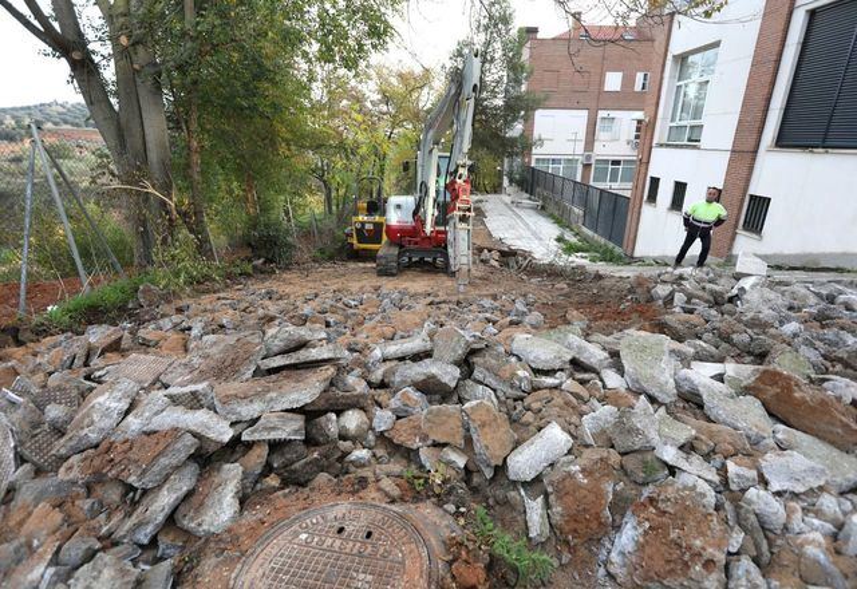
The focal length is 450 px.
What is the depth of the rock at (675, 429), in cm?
270.8
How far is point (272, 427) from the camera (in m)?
2.641
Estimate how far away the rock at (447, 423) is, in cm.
280.7
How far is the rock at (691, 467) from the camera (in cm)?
253.3
